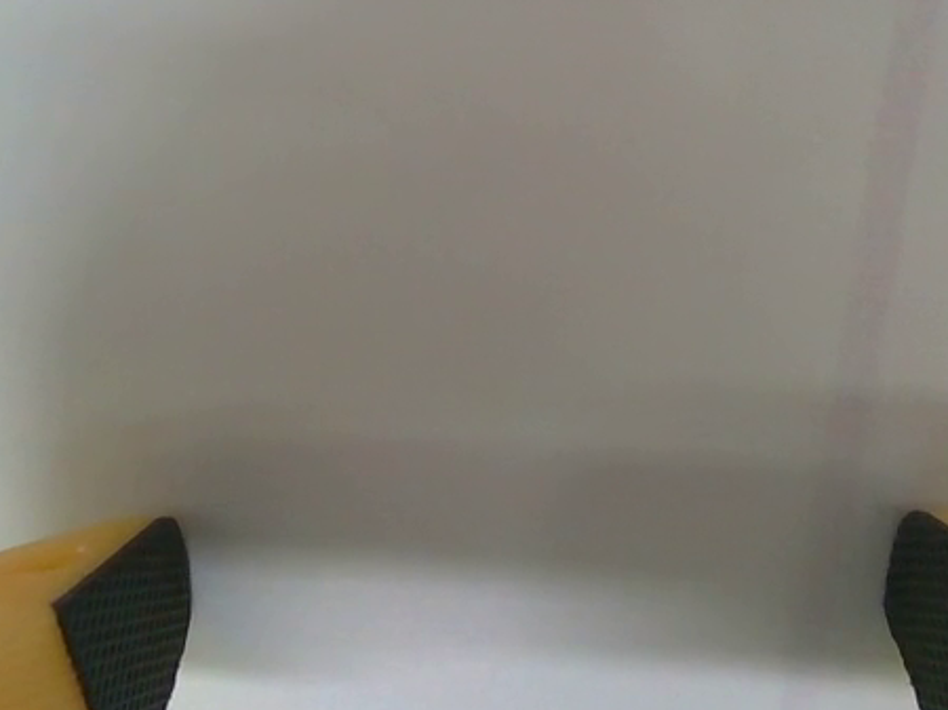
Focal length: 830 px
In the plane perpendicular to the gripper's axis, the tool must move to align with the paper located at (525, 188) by 0.1 inches left and 1.6 inches up.
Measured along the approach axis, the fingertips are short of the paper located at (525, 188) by 0.4 inches.
